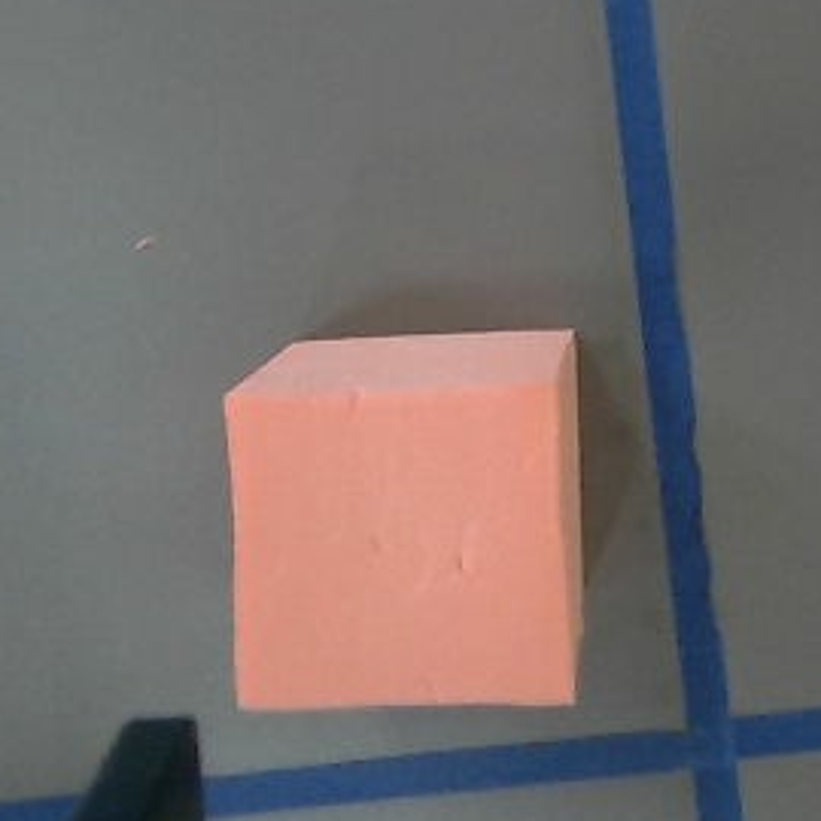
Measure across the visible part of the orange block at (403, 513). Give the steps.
Real size ~ 7.3 cm
Opposite edges: (399, 338), (409, 703)
Size in pixels = sqrt((409 - 399)**2 + (703 - 338)**2) = 365 px
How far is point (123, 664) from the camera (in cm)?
31.8
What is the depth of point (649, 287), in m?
0.30
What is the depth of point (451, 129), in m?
0.30
